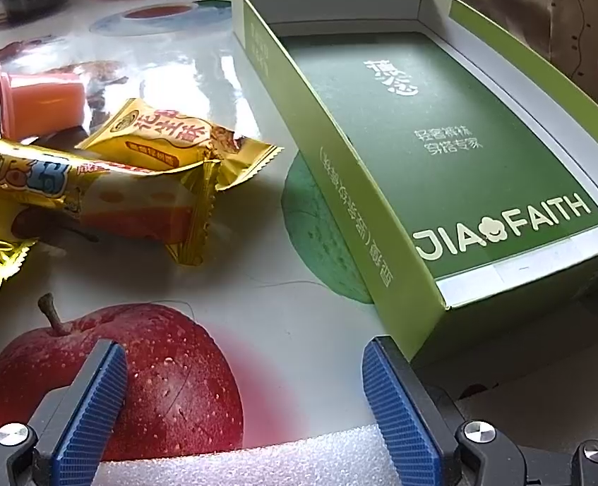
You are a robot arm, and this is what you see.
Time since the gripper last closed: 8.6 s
how far past the shallow green cardboard box at (391, 248) is point (246, 202), depth-wise
=> Something like 2 inches.
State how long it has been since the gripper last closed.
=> 8.6 s
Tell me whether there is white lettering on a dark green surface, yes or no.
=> Yes, there is white lettering on a dark green surface.
How much is the distance from the printed apple at (135, 391) to point (311, 106)?
=> 4 inches
For point (5, 410) and point (311, 106), whose distance to the camera is larger?
=> I think point (311, 106).
Is the gap between the camera and the printed apple at (135, 391) smaller than 3 inches?
=> no
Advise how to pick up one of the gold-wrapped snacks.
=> grip gently to avoid crushing it
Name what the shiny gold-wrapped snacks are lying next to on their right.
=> a green open box
